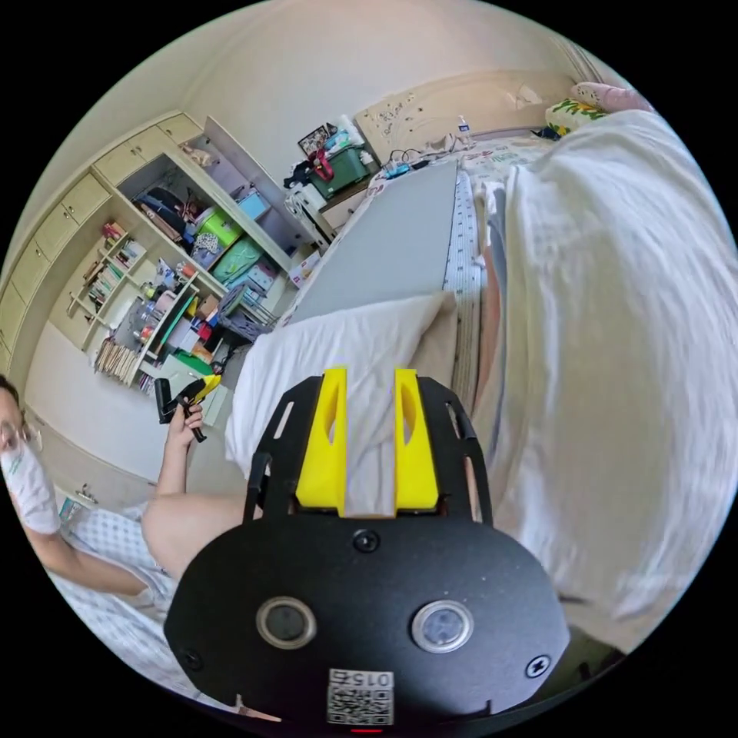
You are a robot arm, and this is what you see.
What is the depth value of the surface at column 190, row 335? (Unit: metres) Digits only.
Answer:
2.172
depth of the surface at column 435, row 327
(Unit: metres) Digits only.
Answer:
0.381
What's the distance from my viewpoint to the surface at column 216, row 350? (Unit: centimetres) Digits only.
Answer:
256.9
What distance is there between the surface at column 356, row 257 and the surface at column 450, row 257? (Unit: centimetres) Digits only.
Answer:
37.5
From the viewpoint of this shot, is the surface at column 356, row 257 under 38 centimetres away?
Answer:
no
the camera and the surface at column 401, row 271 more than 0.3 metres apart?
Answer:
yes
